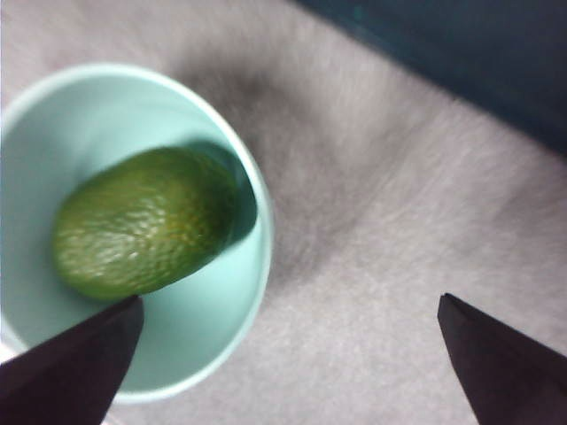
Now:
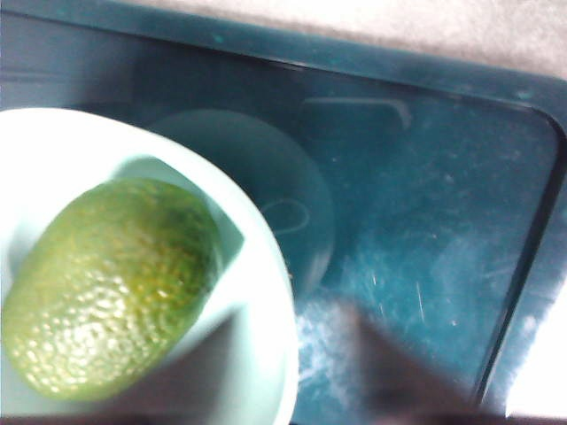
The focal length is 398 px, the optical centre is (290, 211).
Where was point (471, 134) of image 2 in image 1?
out of view
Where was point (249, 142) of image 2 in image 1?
out of view
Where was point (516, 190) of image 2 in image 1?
out of view
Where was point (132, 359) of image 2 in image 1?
moved
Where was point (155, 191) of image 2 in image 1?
moved
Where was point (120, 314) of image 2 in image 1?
moved
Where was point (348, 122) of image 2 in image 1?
out of view
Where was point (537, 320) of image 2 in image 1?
out of view
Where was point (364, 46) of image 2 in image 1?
out of view
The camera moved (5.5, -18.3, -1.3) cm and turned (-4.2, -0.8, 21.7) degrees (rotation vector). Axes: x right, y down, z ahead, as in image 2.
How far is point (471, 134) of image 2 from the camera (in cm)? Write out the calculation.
Same point in image 1: out of view, so can't triangulate
Depth by eye ≈ 13.0 cm
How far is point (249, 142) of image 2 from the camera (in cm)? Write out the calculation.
Same point in image 1: out of view, so can't triangulate
Depth by eye ≈ 14.2 cm
